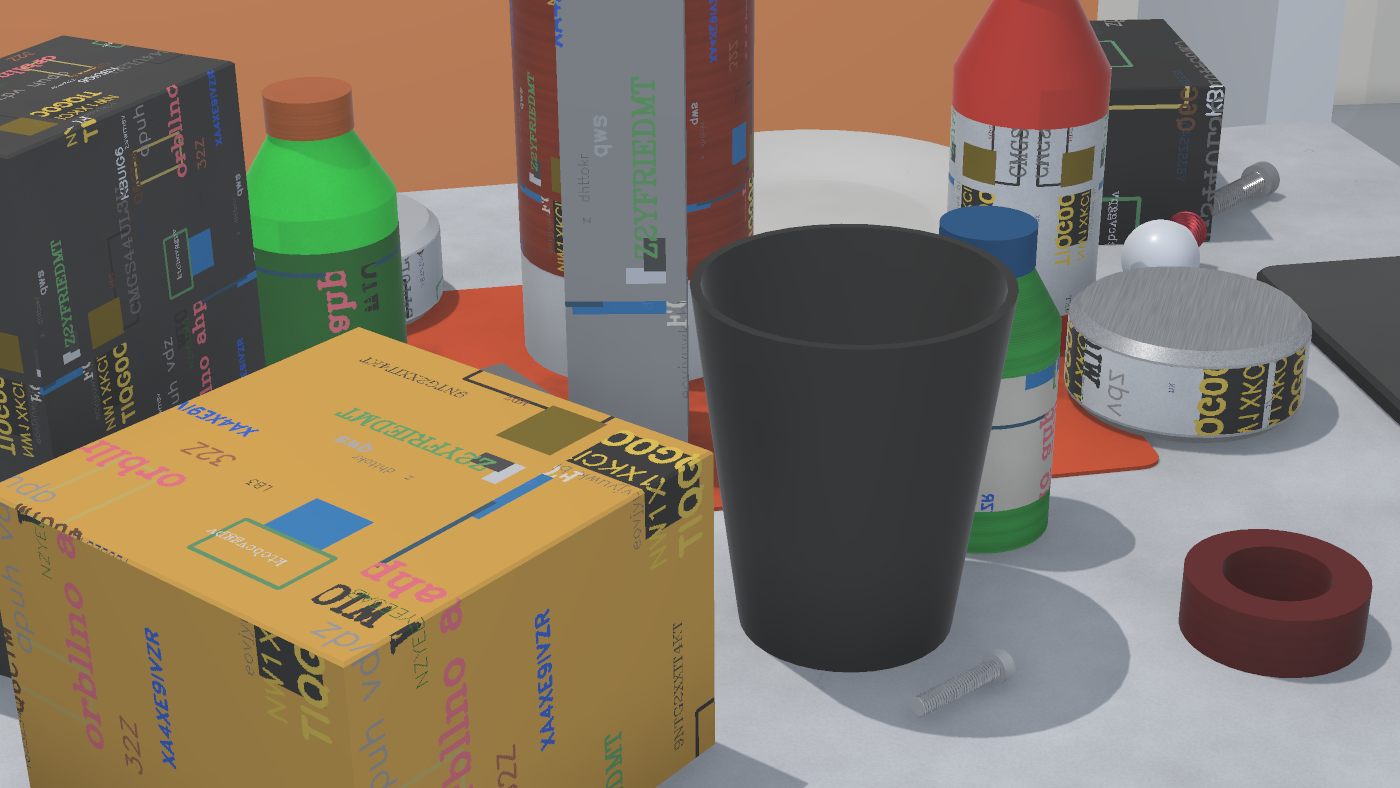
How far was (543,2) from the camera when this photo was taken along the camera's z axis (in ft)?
2.445

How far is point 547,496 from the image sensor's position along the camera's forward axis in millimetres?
529

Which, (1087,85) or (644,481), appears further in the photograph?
(1087,85)

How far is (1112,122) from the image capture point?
900mm

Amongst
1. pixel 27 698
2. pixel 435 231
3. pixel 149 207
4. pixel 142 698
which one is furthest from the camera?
pixel 435 231

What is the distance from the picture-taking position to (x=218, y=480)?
0.538m

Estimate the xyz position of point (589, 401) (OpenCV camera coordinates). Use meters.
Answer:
(-0.037, 0.003, 0.729)

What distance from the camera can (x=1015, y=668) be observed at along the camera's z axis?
625mm

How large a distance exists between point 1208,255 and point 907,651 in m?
0.353

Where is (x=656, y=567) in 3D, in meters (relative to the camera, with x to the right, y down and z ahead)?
(-0.011, 0.044, 0.545)

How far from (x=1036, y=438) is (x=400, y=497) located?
0.747 feet

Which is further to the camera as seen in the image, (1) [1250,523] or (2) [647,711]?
(1) [1250,523]

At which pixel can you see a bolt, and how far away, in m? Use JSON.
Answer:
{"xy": [1247, 186], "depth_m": 0.958}

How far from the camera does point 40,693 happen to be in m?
0.552

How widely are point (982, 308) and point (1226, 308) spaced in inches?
7.04

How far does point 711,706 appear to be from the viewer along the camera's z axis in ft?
1.914

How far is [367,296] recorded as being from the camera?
0.737m

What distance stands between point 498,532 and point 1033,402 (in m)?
0.215

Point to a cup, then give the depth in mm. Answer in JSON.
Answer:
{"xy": [850, 431], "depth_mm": 578}
